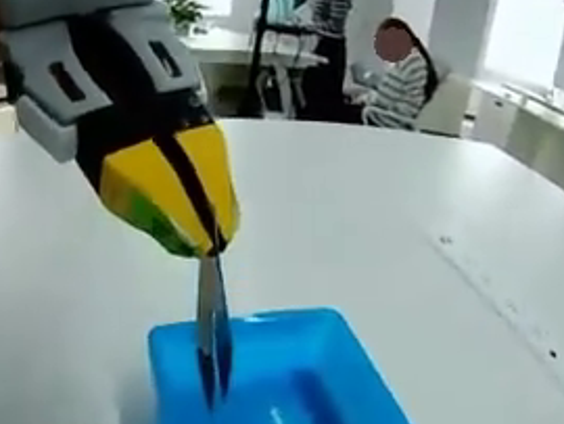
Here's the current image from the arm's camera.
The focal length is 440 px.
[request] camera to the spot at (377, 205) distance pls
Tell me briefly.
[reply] Looking through the camera, the spot at (377, 205) is about 57.8 cm away.
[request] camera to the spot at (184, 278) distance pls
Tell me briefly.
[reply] Looking through the camera, the spot at (184, 278) is about 37.4 cm away.
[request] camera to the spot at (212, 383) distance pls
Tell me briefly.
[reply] Looking through the camera, the spot at (212, 383) is about 17.9 cm away.
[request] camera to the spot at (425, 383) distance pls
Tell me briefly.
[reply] Looking through the camera, the spot at (425, 383) is about 30.1 cm away.
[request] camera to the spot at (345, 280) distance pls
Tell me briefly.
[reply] Looking through the camera, the spot at (345, 280) is about 40.8 cm away.
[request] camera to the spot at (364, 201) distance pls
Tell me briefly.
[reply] Looking through the camera, the spot at (364, 201) is about 58.3 cm away.
